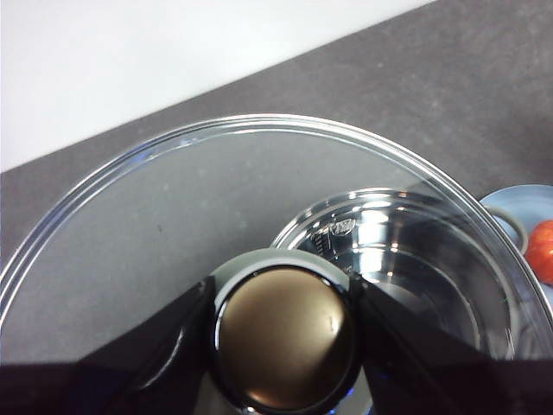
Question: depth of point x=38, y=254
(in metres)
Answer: Close to 0.162 m.

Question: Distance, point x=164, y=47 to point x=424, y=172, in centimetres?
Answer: I'd say 64.2 cm.

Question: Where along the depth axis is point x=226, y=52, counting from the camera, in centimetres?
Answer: That's 75.0 cm.

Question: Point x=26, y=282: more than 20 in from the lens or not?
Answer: no

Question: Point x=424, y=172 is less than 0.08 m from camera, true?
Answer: no

